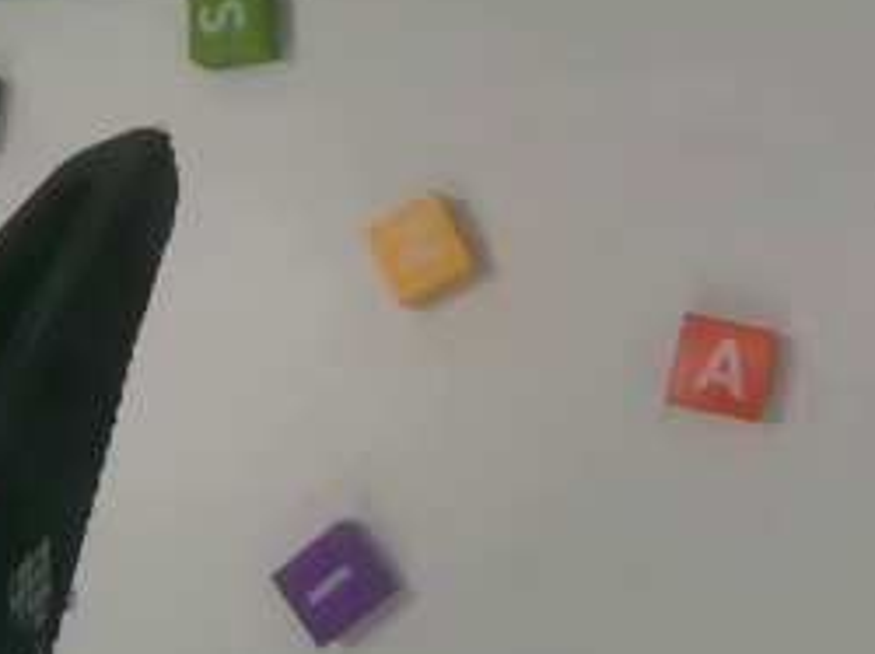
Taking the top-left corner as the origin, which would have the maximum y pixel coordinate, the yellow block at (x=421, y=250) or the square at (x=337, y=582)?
the square
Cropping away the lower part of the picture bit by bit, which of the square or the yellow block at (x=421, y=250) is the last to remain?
the yellow block
